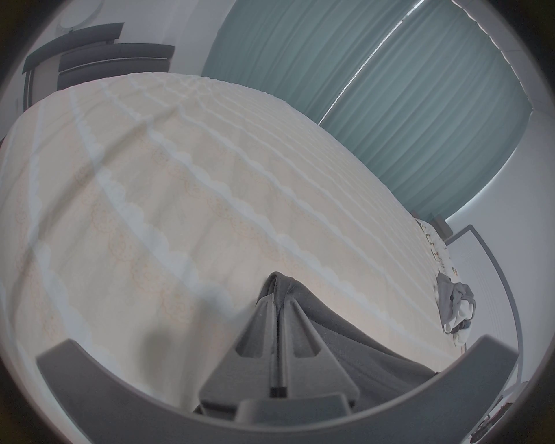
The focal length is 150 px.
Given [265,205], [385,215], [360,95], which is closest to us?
[265,205]

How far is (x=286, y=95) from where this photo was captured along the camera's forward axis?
3.868 ft

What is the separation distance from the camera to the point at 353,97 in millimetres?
980

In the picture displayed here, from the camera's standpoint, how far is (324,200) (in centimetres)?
23.4

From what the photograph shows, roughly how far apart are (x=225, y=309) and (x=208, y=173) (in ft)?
0.414

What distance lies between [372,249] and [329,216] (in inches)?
4.09

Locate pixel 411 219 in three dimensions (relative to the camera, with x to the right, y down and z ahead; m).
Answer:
(0.981, -0.021, 0.868)

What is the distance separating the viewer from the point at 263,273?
11.3 cm

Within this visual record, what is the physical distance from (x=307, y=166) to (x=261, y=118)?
196 millimetres

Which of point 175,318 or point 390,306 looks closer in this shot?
point 175,318

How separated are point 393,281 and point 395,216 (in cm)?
45.6

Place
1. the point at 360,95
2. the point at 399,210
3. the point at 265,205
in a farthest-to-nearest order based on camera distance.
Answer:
the point at 360,95, the point at 399,210, the point at 265,205

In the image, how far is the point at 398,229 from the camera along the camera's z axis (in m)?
0.436

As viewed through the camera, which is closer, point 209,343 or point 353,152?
point 209,343

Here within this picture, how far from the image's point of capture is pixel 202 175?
5.39 inches

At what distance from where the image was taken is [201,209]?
117 millimetres

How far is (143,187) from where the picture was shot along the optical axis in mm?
97

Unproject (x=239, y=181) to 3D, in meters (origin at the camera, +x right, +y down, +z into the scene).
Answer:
(-0.040, -0.045, 0.158)

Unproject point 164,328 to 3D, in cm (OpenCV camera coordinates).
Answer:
(-6.3, 5.9, 6.0)

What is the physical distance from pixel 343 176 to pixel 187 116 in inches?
15.39

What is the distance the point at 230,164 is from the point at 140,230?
0.391ft

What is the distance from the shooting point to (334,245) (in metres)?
0.179
